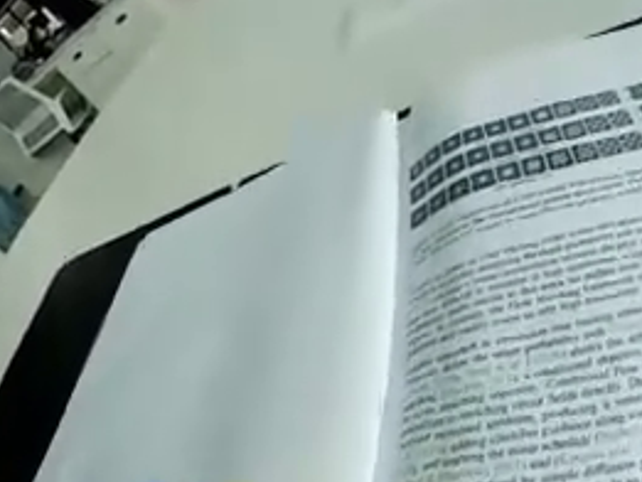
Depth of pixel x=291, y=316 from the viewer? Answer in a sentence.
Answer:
The camera is 18.7 cm from pixel x=291, y=316.
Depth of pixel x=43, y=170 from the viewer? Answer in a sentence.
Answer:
The camera is 300.7 cm from pixel x=43, y=170.
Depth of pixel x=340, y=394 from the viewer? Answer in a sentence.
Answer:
The camera is 14.9 cm from pixel x=340, y=394.
